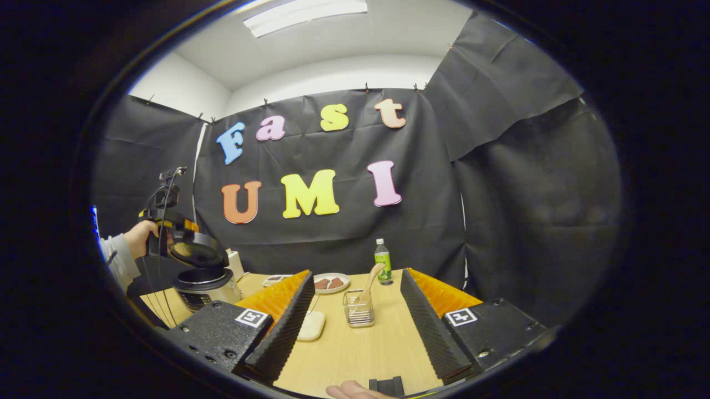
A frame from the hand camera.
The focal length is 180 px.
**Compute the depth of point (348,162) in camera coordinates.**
About 110.2 cm.

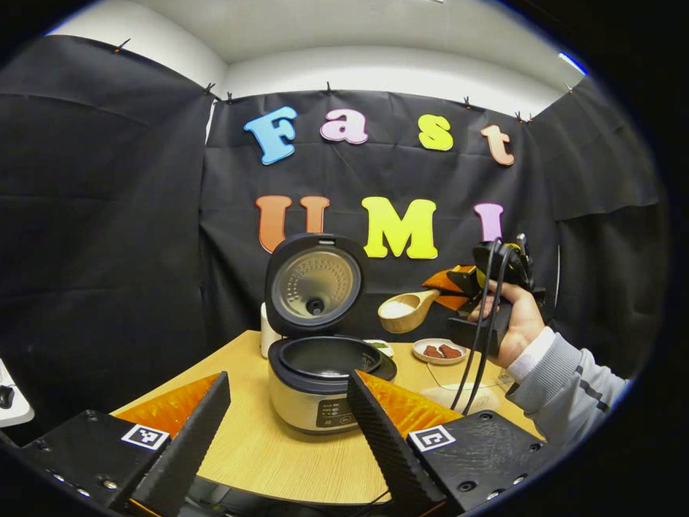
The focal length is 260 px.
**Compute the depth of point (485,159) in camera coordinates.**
About 100.4 cm.

